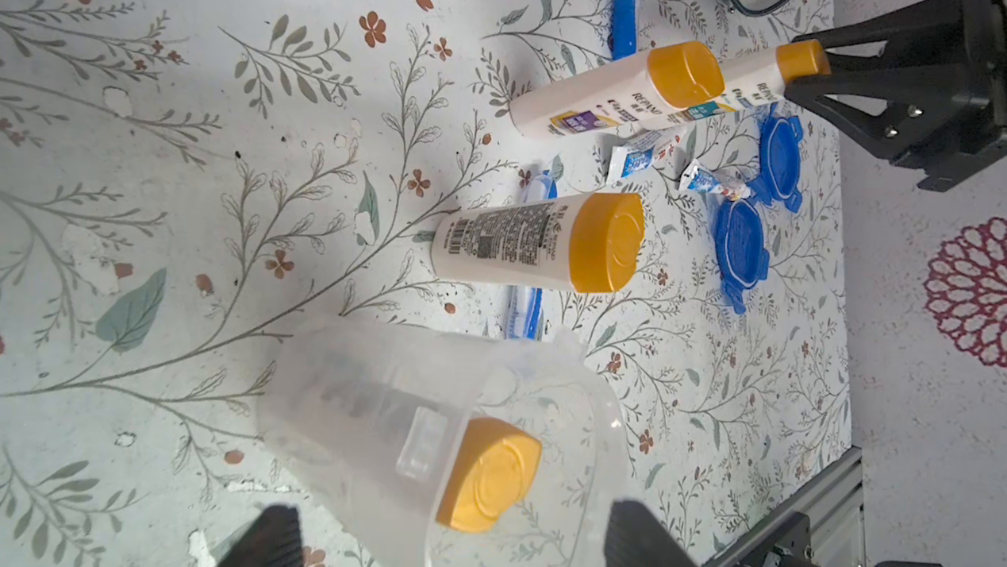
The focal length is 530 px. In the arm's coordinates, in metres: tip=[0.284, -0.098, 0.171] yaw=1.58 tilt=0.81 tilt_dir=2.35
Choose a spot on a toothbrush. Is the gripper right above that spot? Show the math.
Toothbrush: pixel (524, 305)
Going straight down, the gripper lands at: (233, 376)
Error right in the image ≈ 0.166 m
Error up in the image ≈ 0.020 m
Image right, in the arm's axes = (cos(yaw), sin(yaw)) = (cos(1.58), sin(1.58)) = (-0.009, 1.000)
Image up, in the arm's axes = (-sin(yaw), cos(yaw)) = (-1.000, -0.009)
Move = error right × image right + error up × image up = 0.166 × (-0.009, 1.000) + 0.020 × (-1.000, -0.009) = (-0.021, 0.166) m
Goal = tip + move = (0.284, -0.098) + (-0.021, 0.166) = (0.263, 0.068) m
Distance to move = √((-0.021)² + 0.166²) = 0.167 m
Lined up (within 0.02 m)? 0.167 ≥ 0.02, so no
